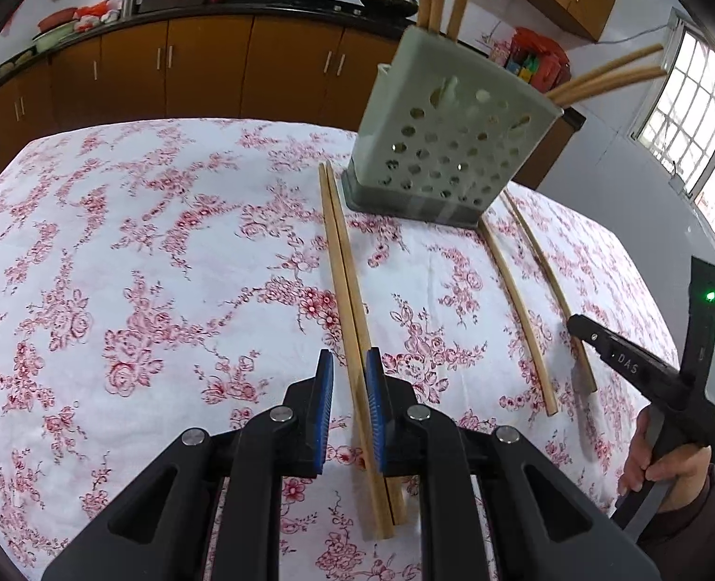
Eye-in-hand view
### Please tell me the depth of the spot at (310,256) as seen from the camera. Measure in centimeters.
17.8

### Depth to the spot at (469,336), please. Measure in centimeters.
17.7

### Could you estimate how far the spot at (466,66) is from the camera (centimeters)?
12.2

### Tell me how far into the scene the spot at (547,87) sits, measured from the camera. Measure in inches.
46.7

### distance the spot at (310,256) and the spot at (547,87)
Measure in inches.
79.6

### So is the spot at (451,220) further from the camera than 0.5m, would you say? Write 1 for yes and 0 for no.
0

